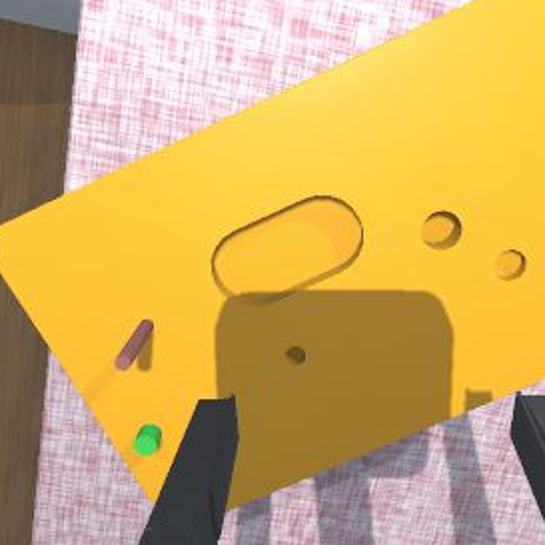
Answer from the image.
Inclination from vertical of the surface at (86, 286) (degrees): 90 deg
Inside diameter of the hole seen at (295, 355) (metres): 0.007 m
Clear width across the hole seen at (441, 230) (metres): 0.014 m
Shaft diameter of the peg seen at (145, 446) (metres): 0.008 m
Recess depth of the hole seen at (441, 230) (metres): 0.010 m
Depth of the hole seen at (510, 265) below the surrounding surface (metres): 0.005 m
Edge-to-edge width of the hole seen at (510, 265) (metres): 0.011 m
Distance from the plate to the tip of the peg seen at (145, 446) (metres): 0.008 m
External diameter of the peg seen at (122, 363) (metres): 0.005 m
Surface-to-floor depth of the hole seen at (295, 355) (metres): 0.005 m
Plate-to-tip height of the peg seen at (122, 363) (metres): 0.028 m
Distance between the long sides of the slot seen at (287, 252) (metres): 0.028 m
